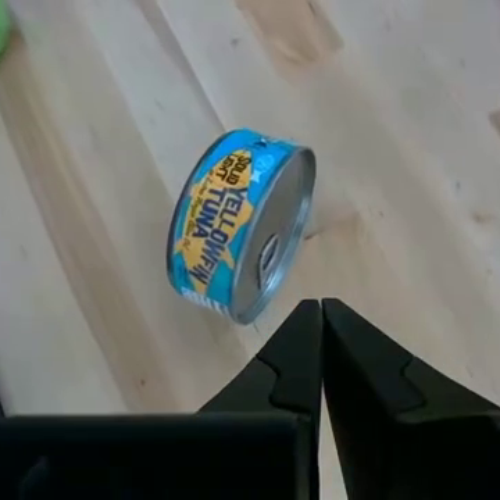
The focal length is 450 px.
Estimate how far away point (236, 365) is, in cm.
24.2
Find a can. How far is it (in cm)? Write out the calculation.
Pixel: (239, 228)
Edges: (204, 306), (273, 139)
Size in the image = √((273 - 204)² + (306 - 139)²) = 181 px
Actual size ≈ 7.4 cm
Depth = focal length · actual size / size in the image = 450 · 7.4 / 181 = 18.4 cm
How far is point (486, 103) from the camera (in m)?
0.248
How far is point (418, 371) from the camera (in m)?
0.069
